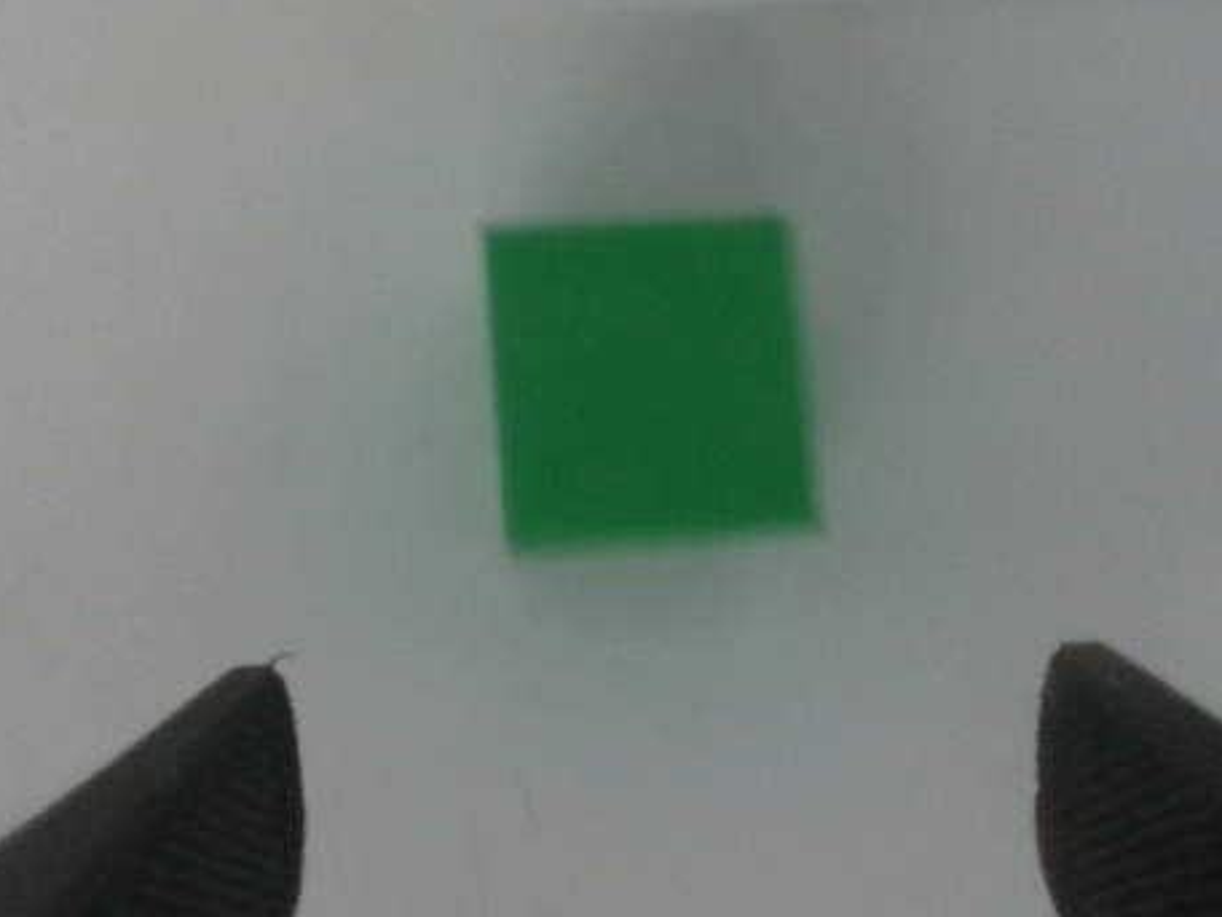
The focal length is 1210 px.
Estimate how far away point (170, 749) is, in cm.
9.6
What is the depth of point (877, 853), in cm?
23.8
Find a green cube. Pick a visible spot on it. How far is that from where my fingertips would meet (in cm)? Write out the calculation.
Where the fingertips would meet: at (678, 732), depth ≈ 11.9 cm
Green cube: at (641, 309), depth ≈ 19.4 cm
Forward = object depth - fingertip depth = 19.4 - 11.9 = 7.5 cm
Right of the fingertips ≈ -0.4 cm
Down from the fingertips ≈ -5.0 cm
Total distance = √(forward² + right² + down²) = √(7.5² + (-0.4)² + (-5.0)²) = 9.0 cm
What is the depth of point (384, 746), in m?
0.231
